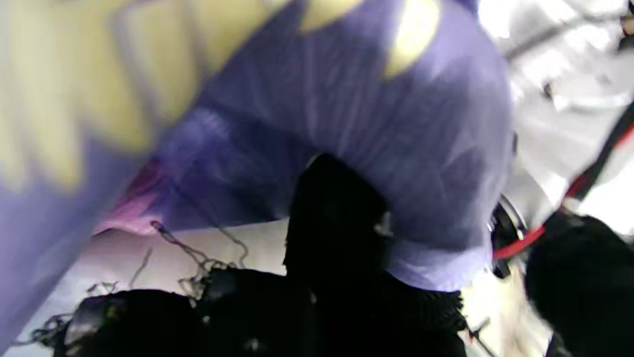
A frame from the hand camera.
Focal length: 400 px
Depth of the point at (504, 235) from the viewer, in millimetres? Around 247 millimetres.
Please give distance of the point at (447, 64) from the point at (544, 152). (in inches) That's roughly 7.8 inches.
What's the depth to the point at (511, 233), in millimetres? 244 millimetres.
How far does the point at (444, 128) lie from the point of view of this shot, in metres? Somewhere near 0.086 metres.
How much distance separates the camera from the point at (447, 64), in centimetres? That's 8.2 centimetres.
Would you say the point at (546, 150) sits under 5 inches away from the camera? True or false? false
